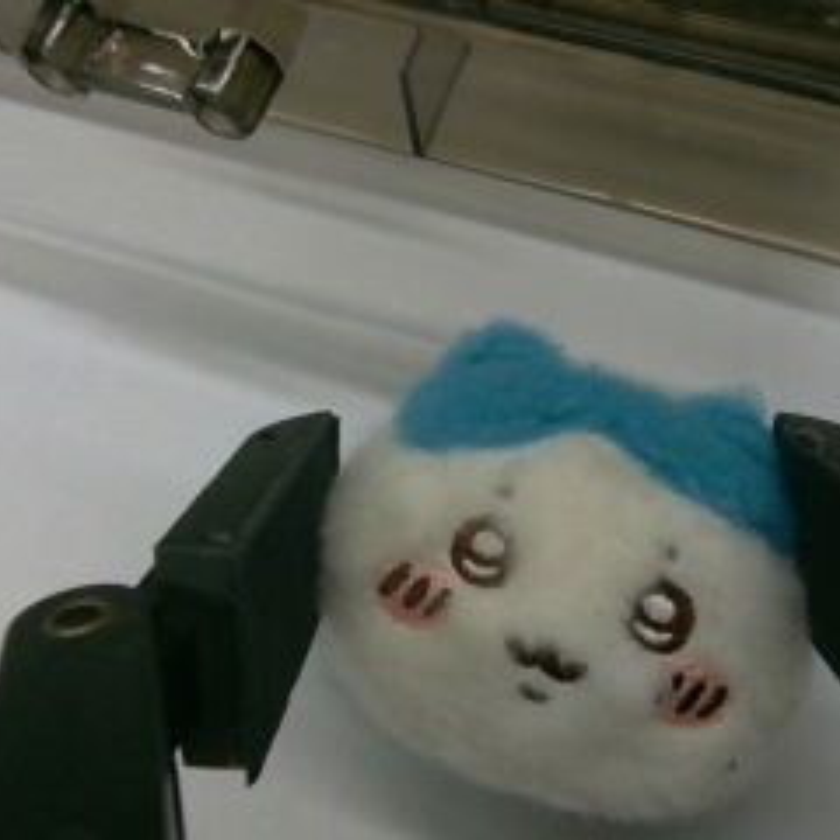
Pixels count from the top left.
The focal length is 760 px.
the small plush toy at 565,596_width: 5.1cm
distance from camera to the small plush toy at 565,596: 7.0cm
